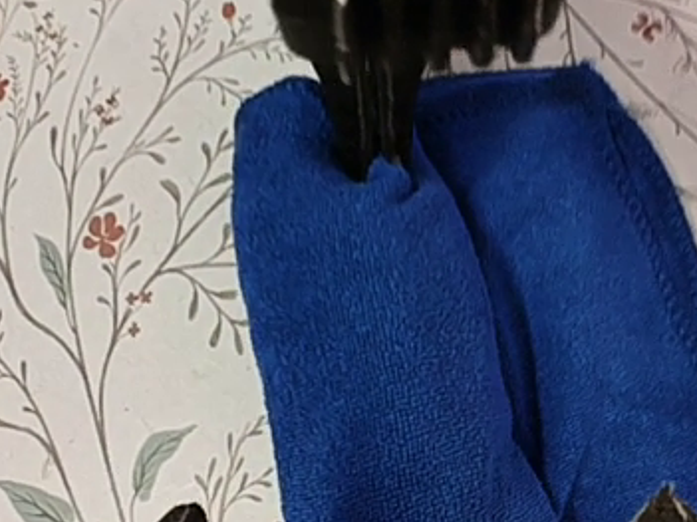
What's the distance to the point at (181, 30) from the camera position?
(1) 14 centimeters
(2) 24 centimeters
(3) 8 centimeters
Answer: (2)
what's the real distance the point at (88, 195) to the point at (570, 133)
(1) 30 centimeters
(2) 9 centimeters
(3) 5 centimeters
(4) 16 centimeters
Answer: (4)
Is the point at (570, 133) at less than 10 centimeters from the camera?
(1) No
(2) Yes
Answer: (1)
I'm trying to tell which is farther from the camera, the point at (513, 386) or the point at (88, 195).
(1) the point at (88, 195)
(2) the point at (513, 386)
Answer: (1)
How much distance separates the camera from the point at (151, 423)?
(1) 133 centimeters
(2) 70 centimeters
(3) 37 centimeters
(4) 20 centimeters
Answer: (4)
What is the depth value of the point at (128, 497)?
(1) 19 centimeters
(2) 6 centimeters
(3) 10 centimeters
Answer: (1)
